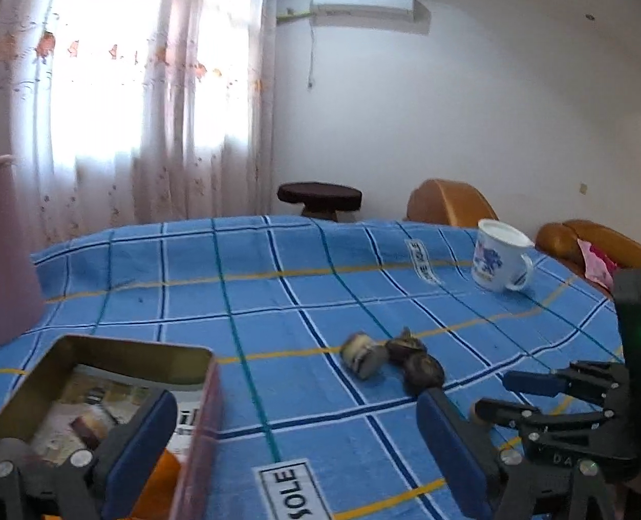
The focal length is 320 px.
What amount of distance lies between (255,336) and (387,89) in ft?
8.281

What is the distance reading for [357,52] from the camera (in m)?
2.174

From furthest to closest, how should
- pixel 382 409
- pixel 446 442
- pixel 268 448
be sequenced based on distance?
pixel 382 409 > pixel 268 448 > pixel 446 442

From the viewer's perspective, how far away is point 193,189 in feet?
5.300

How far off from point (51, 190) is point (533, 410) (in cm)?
121.0

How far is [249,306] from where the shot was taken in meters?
0.349

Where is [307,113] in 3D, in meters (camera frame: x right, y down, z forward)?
(-0.083, -1.242, 2.438)

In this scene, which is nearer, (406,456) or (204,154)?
(406,456)

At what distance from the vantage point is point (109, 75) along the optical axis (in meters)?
0.870

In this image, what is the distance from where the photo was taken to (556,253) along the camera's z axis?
2.025 meters

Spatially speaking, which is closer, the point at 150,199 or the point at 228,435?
the point at 228,435

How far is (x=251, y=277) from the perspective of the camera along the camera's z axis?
1.338 ft

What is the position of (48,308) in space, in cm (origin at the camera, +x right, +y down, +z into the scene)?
(-35.6, 4.9, 29.4)

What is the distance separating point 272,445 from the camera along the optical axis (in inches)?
7.19

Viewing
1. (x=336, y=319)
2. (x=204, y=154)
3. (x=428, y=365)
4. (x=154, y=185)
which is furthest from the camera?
(x=204, y=154)

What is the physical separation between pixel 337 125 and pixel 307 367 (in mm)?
2495

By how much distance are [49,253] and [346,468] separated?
49.4cm

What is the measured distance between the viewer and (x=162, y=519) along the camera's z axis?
108 millimetres

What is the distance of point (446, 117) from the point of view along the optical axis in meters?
2.220

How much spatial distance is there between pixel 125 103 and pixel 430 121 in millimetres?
2145

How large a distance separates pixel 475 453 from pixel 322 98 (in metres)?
2.703

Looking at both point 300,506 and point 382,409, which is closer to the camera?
point 300,506

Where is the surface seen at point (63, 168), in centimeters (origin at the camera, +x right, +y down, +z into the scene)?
(-86.7, -36.0, 77.9)
